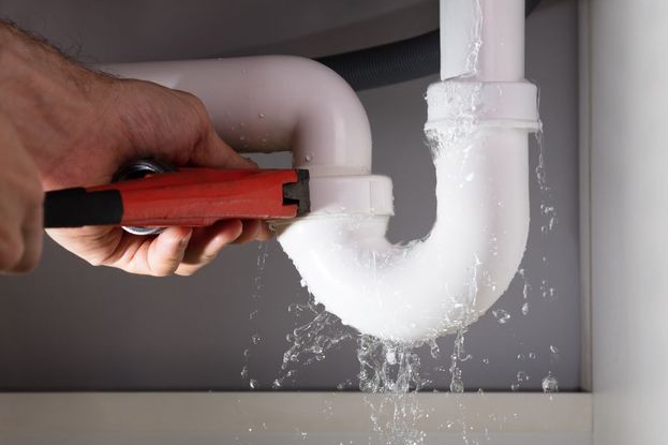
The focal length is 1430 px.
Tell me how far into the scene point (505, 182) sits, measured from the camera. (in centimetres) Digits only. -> 67.4
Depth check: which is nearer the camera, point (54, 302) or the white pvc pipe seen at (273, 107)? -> white pvc pipe seen at (273, 107)
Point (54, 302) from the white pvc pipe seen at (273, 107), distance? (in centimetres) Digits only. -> 29.0
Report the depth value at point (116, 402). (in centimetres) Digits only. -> 91.2
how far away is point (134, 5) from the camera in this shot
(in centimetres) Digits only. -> 91.5
